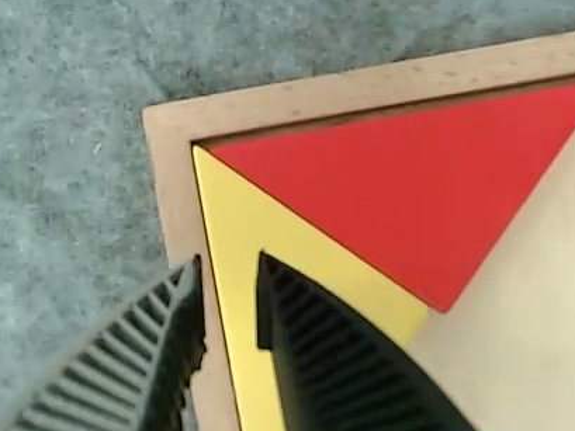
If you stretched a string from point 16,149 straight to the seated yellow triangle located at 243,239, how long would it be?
2.4 inches
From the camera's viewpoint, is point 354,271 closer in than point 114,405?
no
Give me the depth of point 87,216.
6.2 inches
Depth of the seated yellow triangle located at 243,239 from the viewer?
5.9 inches
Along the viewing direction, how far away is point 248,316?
5.9 inches
